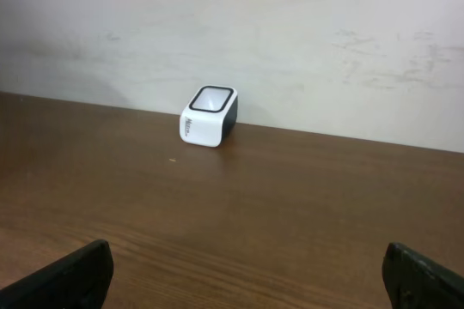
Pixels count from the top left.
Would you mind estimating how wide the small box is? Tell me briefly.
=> In reality, the small box is 112 mm wide.
